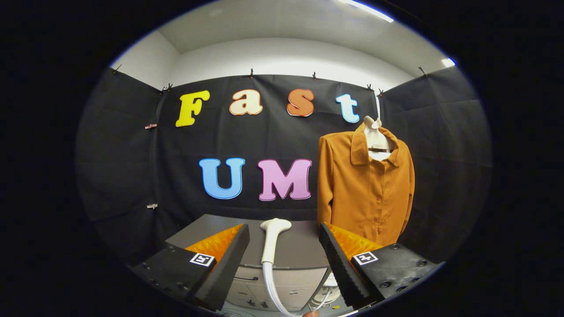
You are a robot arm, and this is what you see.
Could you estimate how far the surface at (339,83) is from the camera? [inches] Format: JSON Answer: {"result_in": 41.9}
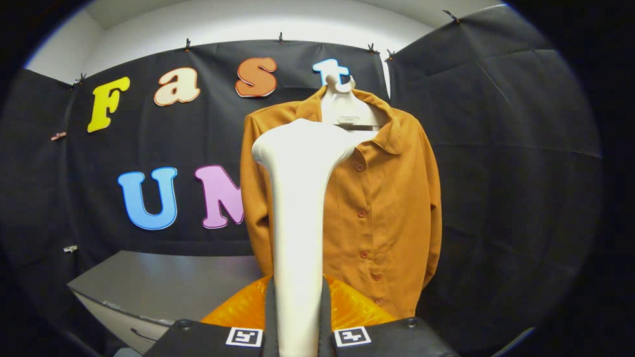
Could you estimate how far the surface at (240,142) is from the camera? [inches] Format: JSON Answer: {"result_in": 35.5}
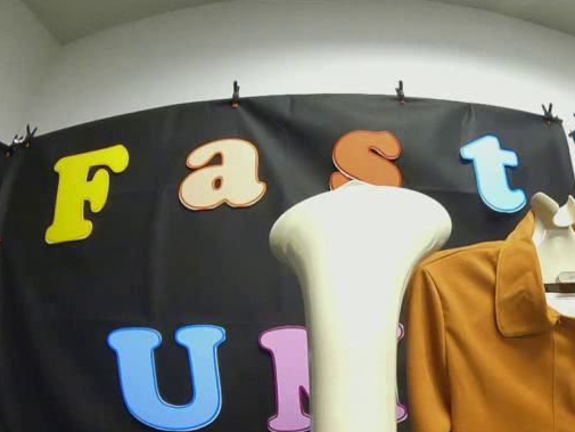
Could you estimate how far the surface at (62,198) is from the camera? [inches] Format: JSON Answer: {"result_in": 39.3}
